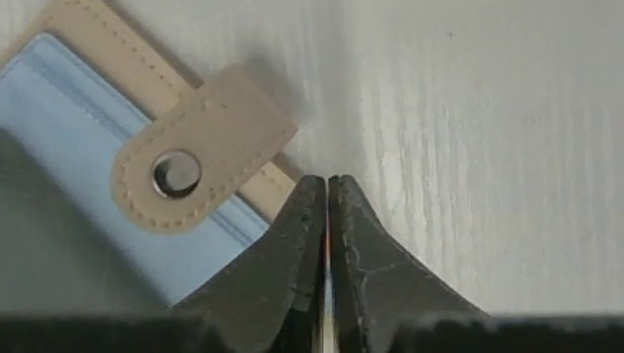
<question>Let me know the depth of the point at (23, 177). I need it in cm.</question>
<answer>16.4 centimetres</answer>
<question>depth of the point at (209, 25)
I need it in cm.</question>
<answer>16.7 centimetres</answer>
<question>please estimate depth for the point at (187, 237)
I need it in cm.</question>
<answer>17.1 centimetres</answer>
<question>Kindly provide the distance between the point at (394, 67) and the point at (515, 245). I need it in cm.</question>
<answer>5.6 centimetres</answer>
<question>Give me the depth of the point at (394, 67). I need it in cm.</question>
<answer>17.1 centimetres</answer>
